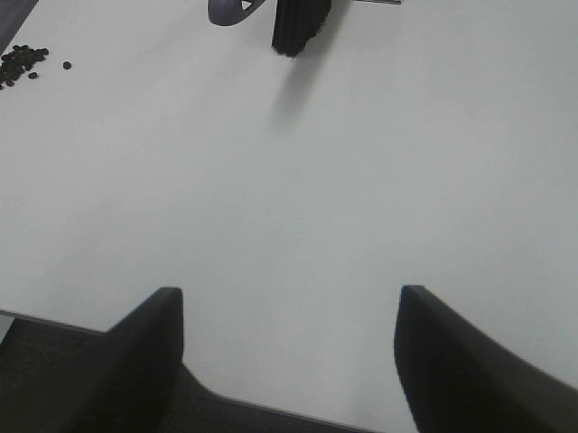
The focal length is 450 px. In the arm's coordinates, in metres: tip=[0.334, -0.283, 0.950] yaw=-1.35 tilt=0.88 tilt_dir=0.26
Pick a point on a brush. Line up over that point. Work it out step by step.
Brush: at (293, 23)
Spot straight below the gripper: (297, 405)
Offset right in the picture ≈ 0.004 m
Offset up in the picture ≈ 0.379 m
Picture right, in the arm's axes = (cos(yaw), sin(yaw)) = (cos(-1.35), sin(-1.35)) = (0.219, -0.976)
Picture up, in the arm's axes = (-sin(yaw), cos(yaw)) = (0.976, 0.219)
Move = offset right * picture right + offset up * picture up = 0.004 * (0.219, -0.976) + 0.379 * (0.976, 0.219) = (0.371, 0.079) m
Target = tip + move = (0.334, -0.283) + (0.371, 0.079) = (0.705, -0.204) m
Length of the move = sqrt(0.371^2 + 0.079^2) = 0.379 m
Lined up before moving (within 0.02 m)? 0.379 >= 0.02, so no
